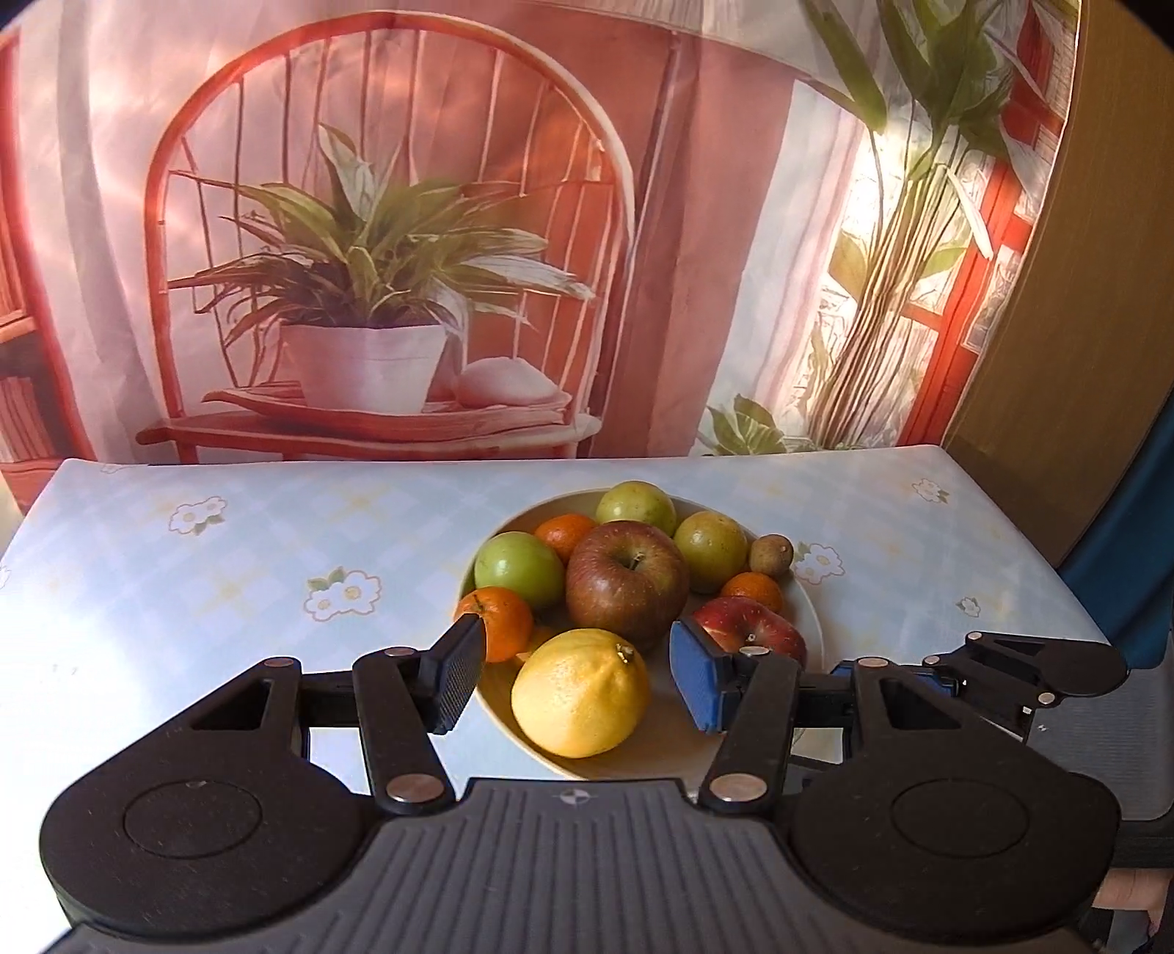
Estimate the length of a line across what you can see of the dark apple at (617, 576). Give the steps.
Actual size ~ 5.8 cm
Edges: (571, 557), (684, 605)
Apparent size = sqrt((684 - 571)**2 + (605 - 557)**2) = 123 px
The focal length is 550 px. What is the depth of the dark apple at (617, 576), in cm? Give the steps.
Depth = focal length * actual size / apparent size = 550 * 5.8 / 123 = 25.9 cm
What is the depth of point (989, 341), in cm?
53.1
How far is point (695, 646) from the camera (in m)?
0.12
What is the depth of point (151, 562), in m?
0.27
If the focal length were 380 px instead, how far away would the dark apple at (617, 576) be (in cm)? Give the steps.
Depth = focal length * actual size / apparent size = 380 * 5.8 / 123 = 17.9 cm
